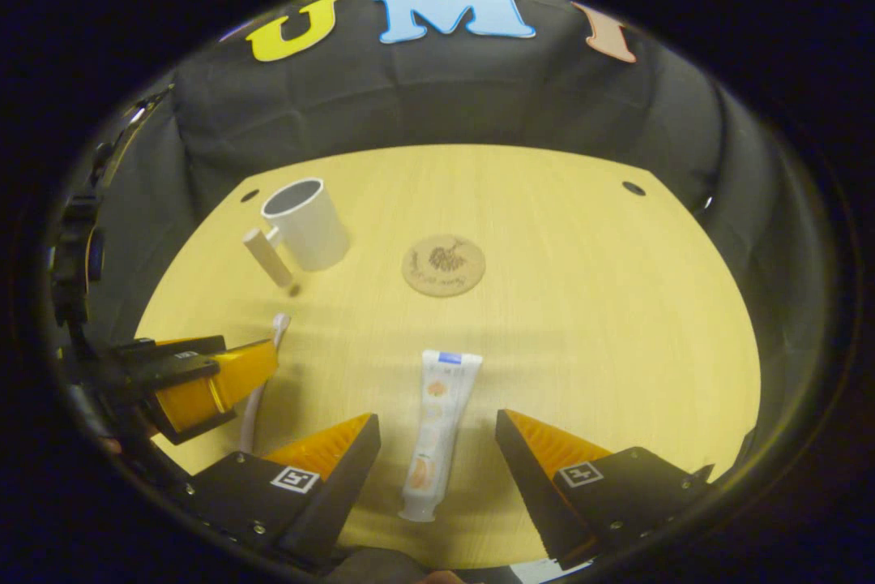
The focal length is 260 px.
From the camera's view, which side of the cup should I push, right or left, to slide it away from the toothpaste? right
Consider two statements: the cup is to the right of the toothpaste, and the cup is to the left of the toothpaste. Which statement holds, the second claim or the first claim? the second claim
Which of the toothpaste or the cup would a wiper moving upward from the image's bottom border reach sooner? the toothpaste
If a gradient fades the image to black at its top edge, which of the toothpaste or the cup would be dimmed more? the cup
